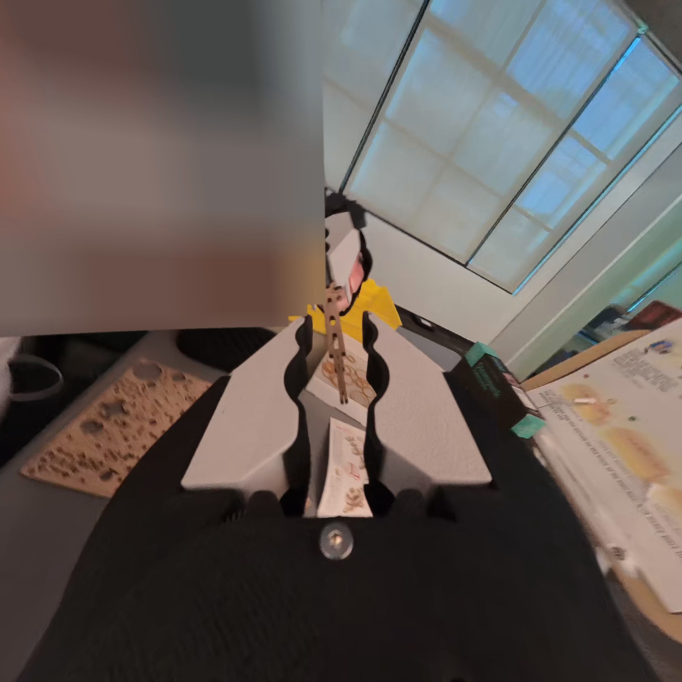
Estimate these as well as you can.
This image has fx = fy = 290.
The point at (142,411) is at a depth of 1 foot.
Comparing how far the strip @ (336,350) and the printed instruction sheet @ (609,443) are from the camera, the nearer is the strip.
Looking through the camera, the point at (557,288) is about 10 feet away.
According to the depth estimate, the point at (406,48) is 7 feet from the camera.
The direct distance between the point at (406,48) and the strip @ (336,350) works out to 10 feet.
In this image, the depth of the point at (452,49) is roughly 7 feet.
